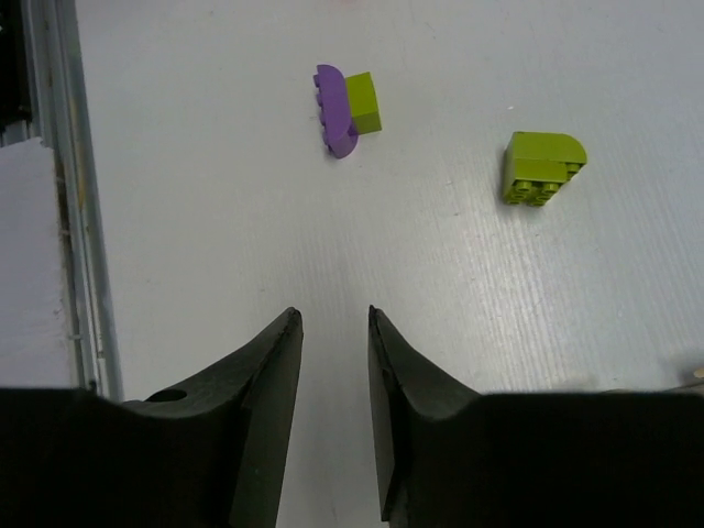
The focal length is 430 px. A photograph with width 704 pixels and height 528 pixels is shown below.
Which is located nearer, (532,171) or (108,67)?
(532,171)

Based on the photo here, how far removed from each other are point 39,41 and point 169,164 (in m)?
0.21

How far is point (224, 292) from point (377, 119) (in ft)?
0.59

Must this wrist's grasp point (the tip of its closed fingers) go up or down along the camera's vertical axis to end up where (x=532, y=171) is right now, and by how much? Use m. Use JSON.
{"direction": "up", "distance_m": 0.079}

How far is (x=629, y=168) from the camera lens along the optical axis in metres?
0.30

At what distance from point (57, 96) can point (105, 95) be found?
0.06m

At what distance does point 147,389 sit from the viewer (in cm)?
34.8

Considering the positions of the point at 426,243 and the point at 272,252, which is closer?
the point at 426,243

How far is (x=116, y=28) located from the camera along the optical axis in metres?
0.40

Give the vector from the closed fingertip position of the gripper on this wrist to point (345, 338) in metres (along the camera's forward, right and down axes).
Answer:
(0.174, 0.001, 0.034)

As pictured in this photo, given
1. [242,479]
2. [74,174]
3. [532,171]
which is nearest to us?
[242,479]

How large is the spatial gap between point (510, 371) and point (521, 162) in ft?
0.47

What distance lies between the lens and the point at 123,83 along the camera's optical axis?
1.274 ft

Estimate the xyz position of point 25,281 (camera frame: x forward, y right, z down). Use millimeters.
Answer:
(378, -290, 9)

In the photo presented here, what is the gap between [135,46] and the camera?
1.282ft

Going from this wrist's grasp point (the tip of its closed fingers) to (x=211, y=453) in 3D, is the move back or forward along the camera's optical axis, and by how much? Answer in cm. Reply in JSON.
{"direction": "back", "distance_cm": 9.5}

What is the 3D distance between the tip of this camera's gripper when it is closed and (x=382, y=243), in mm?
183

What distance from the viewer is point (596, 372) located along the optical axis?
0.948ft

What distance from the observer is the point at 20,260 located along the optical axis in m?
0.38

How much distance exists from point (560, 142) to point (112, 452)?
0.998ft

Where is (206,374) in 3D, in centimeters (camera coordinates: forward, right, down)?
(8.8, -3.0, 2.1)

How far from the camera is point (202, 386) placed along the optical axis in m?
0.08

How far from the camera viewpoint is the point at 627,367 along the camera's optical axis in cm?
28.6

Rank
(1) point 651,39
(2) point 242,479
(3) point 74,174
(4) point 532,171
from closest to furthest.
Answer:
(2) point 242,479, (4) point 532,171, (1) point 651,39, (3) point 74,174

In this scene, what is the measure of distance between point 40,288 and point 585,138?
46.1 centimetres

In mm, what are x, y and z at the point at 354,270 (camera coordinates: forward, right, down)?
(328, 2, 0)
